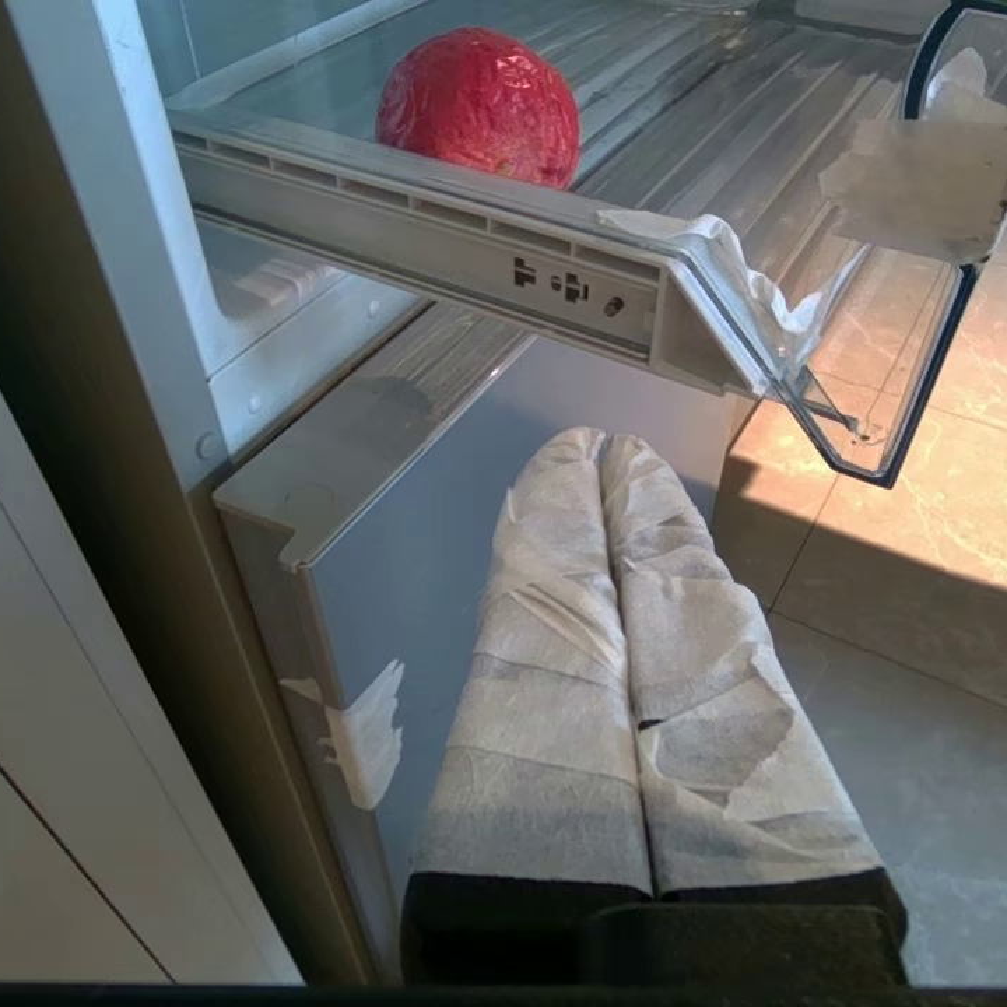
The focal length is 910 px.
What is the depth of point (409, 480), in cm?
37.3
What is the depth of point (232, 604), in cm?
37.5
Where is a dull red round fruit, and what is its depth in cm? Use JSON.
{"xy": [477, 100], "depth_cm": 31.4}
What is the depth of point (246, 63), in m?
0.403
